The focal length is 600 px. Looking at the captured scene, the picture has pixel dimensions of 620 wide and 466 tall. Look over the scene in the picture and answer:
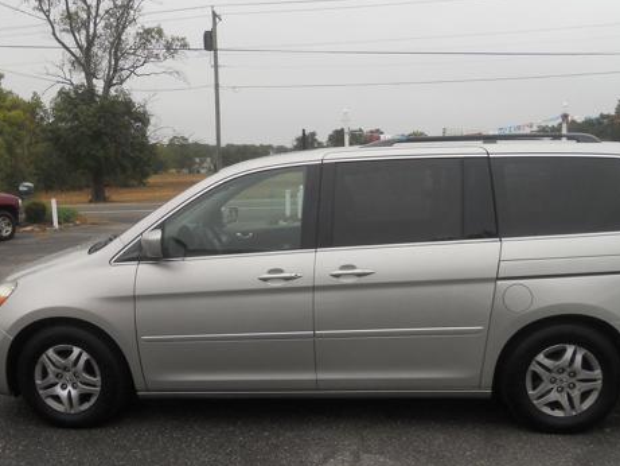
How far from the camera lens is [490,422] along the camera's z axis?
377 cm

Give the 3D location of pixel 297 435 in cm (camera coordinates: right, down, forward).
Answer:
(-7, 123, 363)

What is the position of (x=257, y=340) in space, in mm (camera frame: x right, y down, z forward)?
(-312, 637, 3549)

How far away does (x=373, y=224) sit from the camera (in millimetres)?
3572

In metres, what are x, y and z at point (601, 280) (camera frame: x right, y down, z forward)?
(1.67, 0.27, 3.41)

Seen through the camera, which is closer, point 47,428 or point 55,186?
point 47,428

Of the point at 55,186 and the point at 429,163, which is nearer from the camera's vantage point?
the point at 429,163

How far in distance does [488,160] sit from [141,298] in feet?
7.42

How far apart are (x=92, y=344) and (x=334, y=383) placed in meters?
1.49

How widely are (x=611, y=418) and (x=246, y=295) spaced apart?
2.47 metres

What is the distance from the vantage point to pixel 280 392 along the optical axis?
3656 mm

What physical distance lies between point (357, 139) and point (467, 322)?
9780mm

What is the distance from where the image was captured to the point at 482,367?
11.5ft

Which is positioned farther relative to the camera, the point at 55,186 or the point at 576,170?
the point at 55,186

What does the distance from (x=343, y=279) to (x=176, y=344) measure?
42.8 inches

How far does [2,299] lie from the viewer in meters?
3.78

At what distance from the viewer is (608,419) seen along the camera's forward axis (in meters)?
3.79

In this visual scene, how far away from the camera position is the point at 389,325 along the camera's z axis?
3.48 metres

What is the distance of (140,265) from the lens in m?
3.65

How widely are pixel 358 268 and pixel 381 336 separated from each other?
1.38ft

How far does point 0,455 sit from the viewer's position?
11.4 ft
